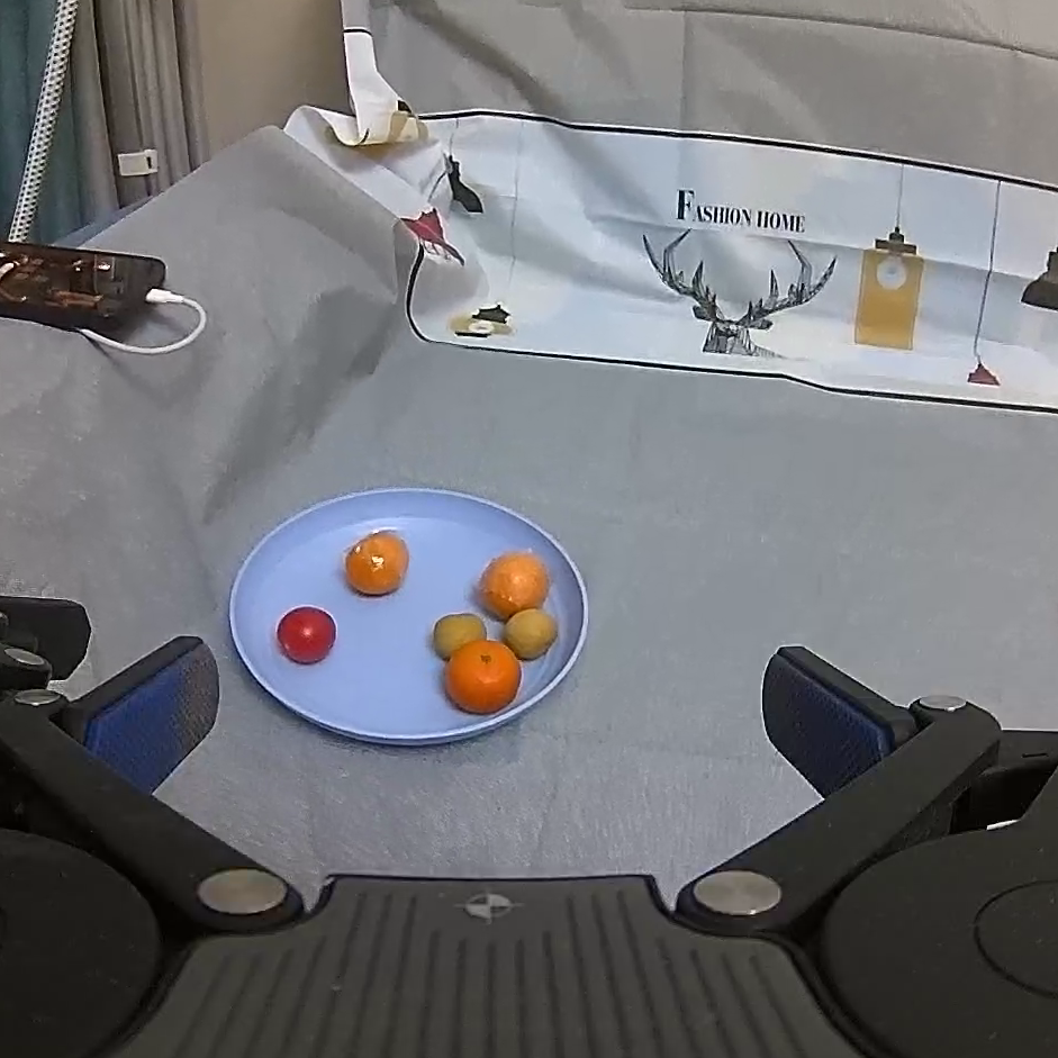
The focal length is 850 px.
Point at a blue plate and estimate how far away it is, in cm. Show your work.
Pixel: (377, 688)
Opposite edges: (229, 616), (586, 616)
Size in the image = 586 - 229 = 357 px
Physical size ~ 20.1 cm
Distance = focal length * physical size / size in the image = 850 * 20.1 / 357 = 47.9 cm
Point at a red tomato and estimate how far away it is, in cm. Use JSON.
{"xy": [308, 632], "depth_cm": 44.2}
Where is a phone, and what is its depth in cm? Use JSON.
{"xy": [27, 282], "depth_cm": 46.3}
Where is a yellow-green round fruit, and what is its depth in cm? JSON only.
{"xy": [533, 627], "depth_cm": 45.5}
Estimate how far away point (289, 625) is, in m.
0.444
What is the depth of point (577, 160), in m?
0.795
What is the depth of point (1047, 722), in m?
0.408
